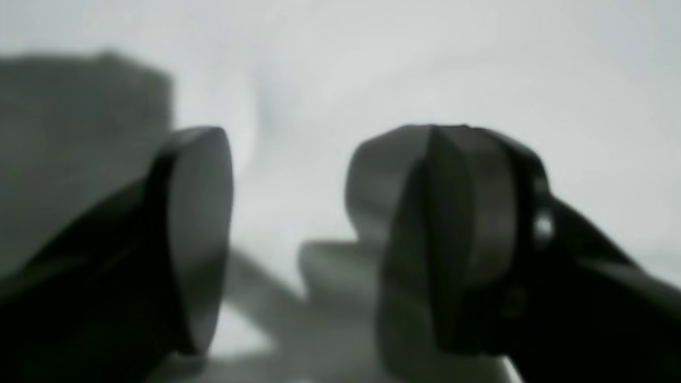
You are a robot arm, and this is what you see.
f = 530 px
Find the real distance, not the image one, between pixel 54,82 and pixel 512,220. A rough figure will do. -> 10 centimeters
How far do you reckon pixel 123,132 is from pixel 359,266? A rough figure will do. -> 6 centimeters
How far off is pixel 136,6 from pixel 653,177? A rough figure will do. -> 13 centimeters
Taking 5 centimeters as the threshold, is pixel 653,177 beyond it from the camera? (Y/N) -> Y
What's the camera's distance to pixel 123,132? A rough figure will do. -> 12 centimeters
how far away is pixel 136,6 from the camera in this shot
A rough figure will do. -> 12 centimeters
